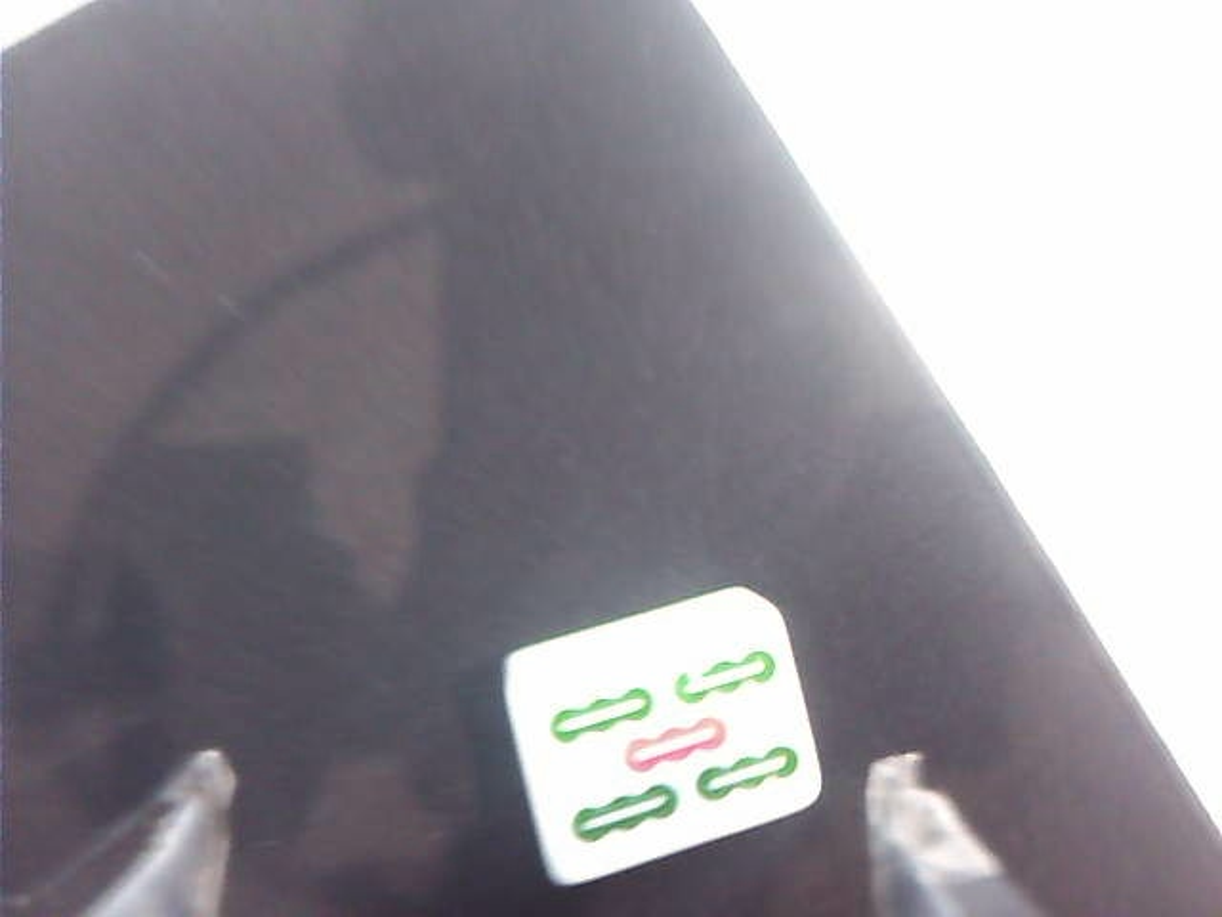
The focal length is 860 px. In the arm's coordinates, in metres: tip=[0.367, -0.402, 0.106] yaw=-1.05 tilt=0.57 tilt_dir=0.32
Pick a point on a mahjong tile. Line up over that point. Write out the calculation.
Mahjong tile: pixel (659, 721)
Going straight down, the gripper lands at: (534, 721)
Gap right in the image ≈ 0.020 m
Gap up in the image ≈ 0.000 m
Image right, in the arm's axes = (cos(yaw), sin(yaw)) = (cos(-1.05), sin(-1.05)) = (0.498, -0.867)
Image up, in the arm's axes = (-sin(yaw), cos(yaw)) = (0.867, 0.498)
Move = gap right · image right + gap up · image up = 0.020 · (0.498, -0.867) + 0.000 · (0.867, 0.498) = (0.010, -0.017) m
New position = tip + move = (0.367, -0.402) + (0.010, -0.017) = (0.377, -0.419) m
Length of the move = √(0.010² + (-0.017)²) = 0.01972 m
Lined up to begin with (within 0.02 m)? 0.01972 < 0.02, so yes
